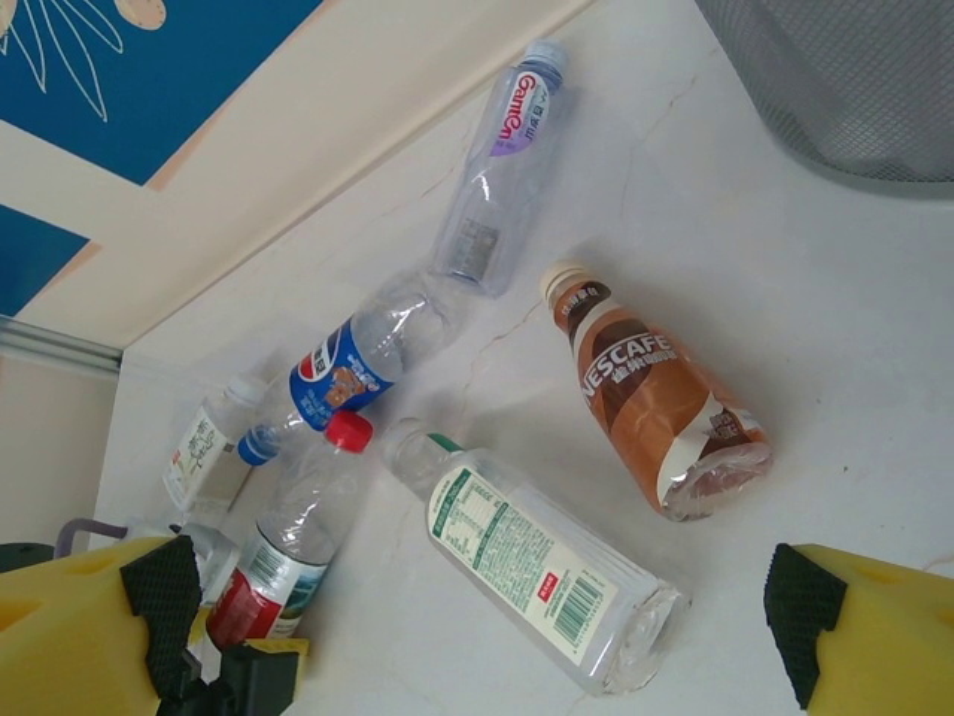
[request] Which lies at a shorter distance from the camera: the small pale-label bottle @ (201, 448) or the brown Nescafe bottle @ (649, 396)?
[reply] The brown Nescafe bottle
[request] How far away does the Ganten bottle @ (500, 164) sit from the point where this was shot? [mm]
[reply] 383 mm
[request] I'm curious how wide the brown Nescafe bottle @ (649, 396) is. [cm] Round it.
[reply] 5 cm
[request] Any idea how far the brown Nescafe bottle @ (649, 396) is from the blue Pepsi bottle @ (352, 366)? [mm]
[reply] 230 mm
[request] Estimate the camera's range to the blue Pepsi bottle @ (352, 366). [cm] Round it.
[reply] 42 cm
